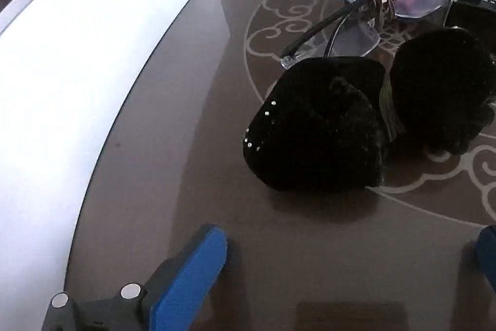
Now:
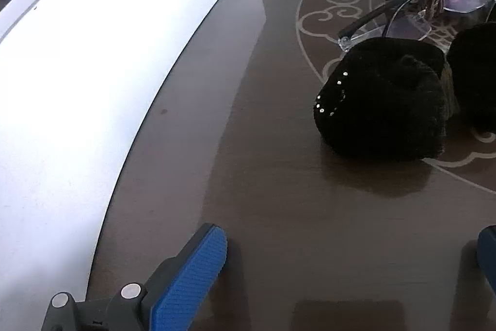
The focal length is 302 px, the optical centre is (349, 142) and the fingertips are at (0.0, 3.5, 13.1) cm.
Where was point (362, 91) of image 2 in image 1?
[289, 122]
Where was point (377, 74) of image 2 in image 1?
[306, 100]
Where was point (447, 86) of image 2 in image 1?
[387, 106]
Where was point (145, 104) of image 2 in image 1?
[102, 136]
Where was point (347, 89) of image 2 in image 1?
[276, 119]
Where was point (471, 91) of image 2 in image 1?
[415, 109]
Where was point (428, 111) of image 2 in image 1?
[357, 141]
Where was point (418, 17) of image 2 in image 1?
[368, 27]
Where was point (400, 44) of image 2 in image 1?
[334, 64]
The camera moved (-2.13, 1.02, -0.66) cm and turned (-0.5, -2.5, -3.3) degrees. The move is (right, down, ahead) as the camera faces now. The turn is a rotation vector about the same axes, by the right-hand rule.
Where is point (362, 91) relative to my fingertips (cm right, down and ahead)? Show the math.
Match in image 1: (289, 122)
Lens distortion: small
Corrected for the turn = (289, 122) rotated by (0.5, 2.5, 3.3) degrees = (304, 116)
Shift in x = 304 − 362 = -58 px
Pixels from centre = 304 − 349 = -45 px
Depth = (focal length × move right − pixels from centre × move ahead) / shift = (302 × (-2.13) − (-45) × (-0.66)) / (-58) = (-643.26 − 29.7) / (-58) = -672.96 / (-58) = 11.6 cm
Right of the camera = (x − centre x) × depth / focal length = (362 − 349) × 11.6 / 302 = 0.5 cm
Down from the camera = (y − centre y) × depth / focal length = (91 − 142) × 11.6 / 302 = -2.0 cm
From the fingertips = (right, down, depth) − fingertips = (0.5, -2.0, 11.6) − (0.0, 3.5, 13.1) = (0.5, -5.5, -1.5) cm
Between the fingers? no
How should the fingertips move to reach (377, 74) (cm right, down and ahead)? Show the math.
Match in image 1: (306, 100)
Lens distortion: small
Corrected for the turn = (306, 100) rotated by (0.5, 2.5, 3.3) degrees = (322, 96)
Shift in x = 322 − 377 = -55 px
Pixels from centre = 322 − 349 = -27 px
Depth = (focal length × move right − pixels from centre × move ahead) / shift = (302 × (-2.13) − (-27) × (-0.66)) / (-55) = (-643.26 − 17.82) / (-55) = -661.08 / (-55) = 12.0 cm
Right of the camera = (x − centre x) × depth / focal length = (377 − 349) × 12.0 / 302 = 1.1 cm
Down from the camera = (y − centre y) × depth / focal length = (74 − 142) × 12.0 / 302 = -2.7 cm
From the fingertips = (right, down, depth) − fingertips = (1.1, -2.7, 12.0) − (0.0, 3.5, 13.1) = (1.1, -6.2, -1.1) cm
Between the fingers? no
